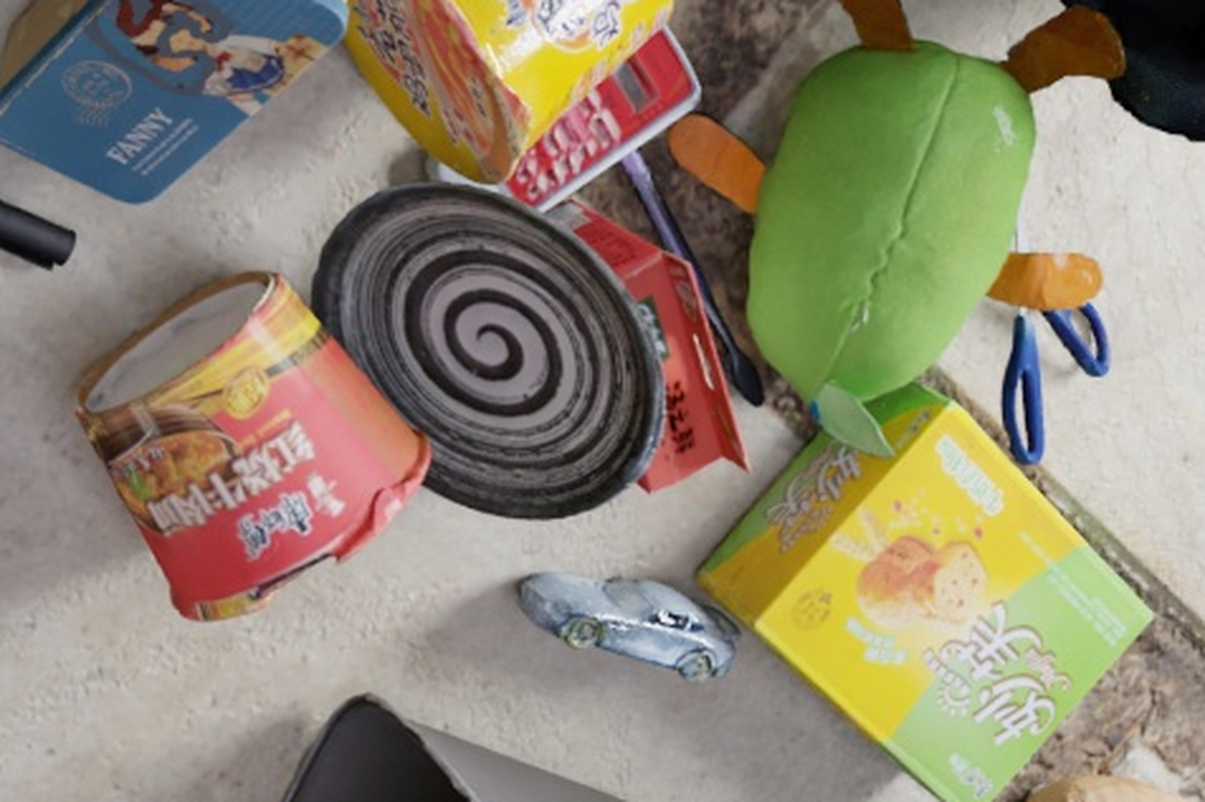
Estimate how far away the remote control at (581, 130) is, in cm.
110.4
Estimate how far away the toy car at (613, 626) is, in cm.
118.6
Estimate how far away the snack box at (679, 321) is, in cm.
109.4
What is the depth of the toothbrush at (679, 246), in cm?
115.9
